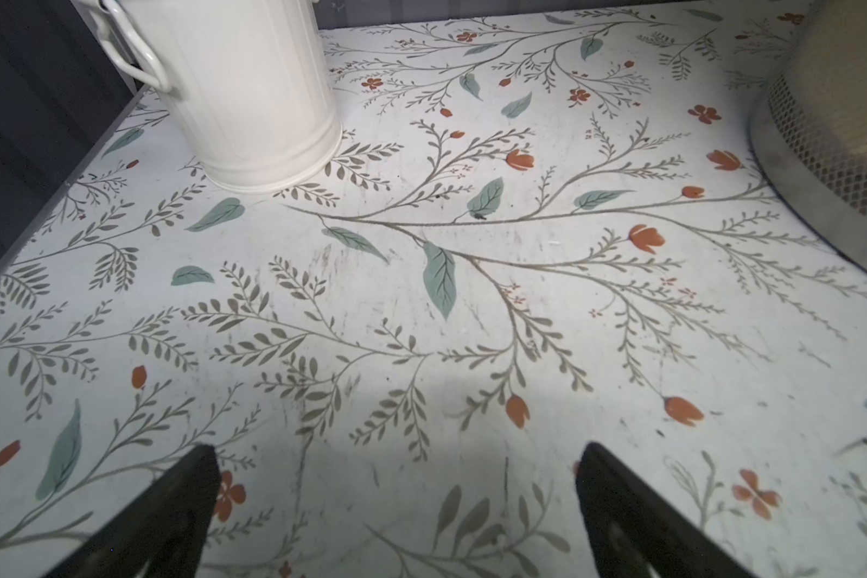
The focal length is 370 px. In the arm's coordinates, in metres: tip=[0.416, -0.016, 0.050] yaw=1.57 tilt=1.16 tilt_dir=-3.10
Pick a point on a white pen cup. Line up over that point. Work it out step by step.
White pen cup: pixel (225, 72)
Spot straight below the gripper: (406, 487)
Offset right in the picture ≈ -0.072 m
Offset up in the picture ≈ 0.140 m
Picture right, in the arm's axes = (cos(yaw), sin(yaw)) = (cos(1.57), sin(1.57)) = (0.001, 1.000)
Picture up, in the arm's axes = (-sin(yaw), cos(yaw)) = (-1.000, 0.001)
Move = offset right * picture right + offset up * picture up = -0.072 * (0.001, 1.000) + 0.140 * (-1.000, 0.001) = (-0.140, -0.072) m
Goal = tip + move = (0.416, -0.016) + (-0.140, -0.072) = (0.276, -0.088) m
Distance to move = sqrt((-0.140)^2 + (-0.072)^2) = 0.157 m
Lined up before moving (within 0.02 m)? 0.157 >= 0.02, so no
